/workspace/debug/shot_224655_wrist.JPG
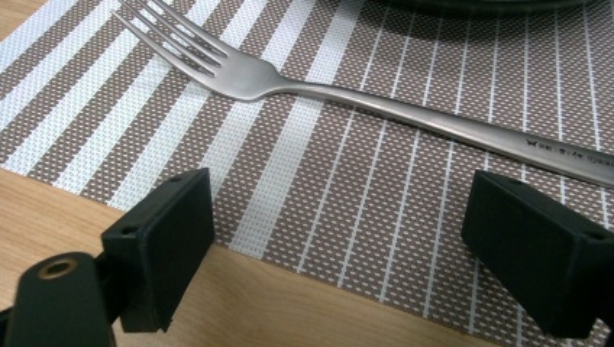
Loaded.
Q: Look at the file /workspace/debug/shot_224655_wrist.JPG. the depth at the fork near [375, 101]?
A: Around 4.7 in
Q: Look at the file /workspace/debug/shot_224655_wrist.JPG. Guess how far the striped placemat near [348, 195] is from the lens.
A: Around 4.2 in
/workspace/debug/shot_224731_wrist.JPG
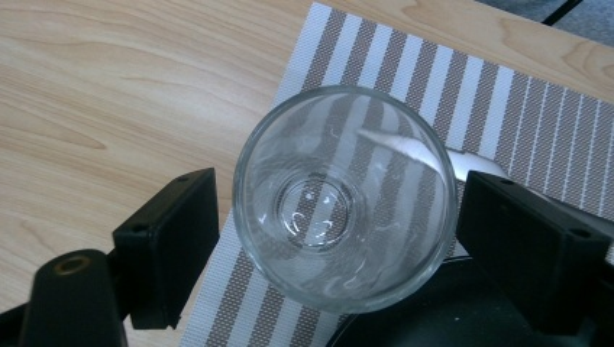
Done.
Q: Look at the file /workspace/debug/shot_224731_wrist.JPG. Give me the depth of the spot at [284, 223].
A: Around 7.3 in
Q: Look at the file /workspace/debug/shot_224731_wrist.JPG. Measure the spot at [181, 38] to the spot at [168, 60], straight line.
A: Around 0.7 in
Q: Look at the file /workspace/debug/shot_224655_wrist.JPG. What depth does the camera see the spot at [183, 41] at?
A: Around 5.7 in
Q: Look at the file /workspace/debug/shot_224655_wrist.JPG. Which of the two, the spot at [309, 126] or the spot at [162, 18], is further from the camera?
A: The spot at [162, 18]
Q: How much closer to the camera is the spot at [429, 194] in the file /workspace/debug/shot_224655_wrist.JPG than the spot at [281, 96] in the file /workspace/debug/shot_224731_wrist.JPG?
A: 4.0 in
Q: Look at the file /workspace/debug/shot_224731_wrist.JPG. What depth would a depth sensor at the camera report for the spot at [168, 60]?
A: Around 8.2 in
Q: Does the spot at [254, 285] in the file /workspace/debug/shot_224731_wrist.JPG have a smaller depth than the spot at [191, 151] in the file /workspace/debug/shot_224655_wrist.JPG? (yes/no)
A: No
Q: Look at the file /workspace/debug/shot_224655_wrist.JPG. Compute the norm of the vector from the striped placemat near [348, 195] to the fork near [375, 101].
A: Around 1.5 in
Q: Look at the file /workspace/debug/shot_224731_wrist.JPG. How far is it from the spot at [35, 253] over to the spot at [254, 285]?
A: Around 5.0 in
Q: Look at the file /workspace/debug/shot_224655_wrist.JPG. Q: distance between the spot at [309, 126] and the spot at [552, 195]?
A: Around 3.5 in
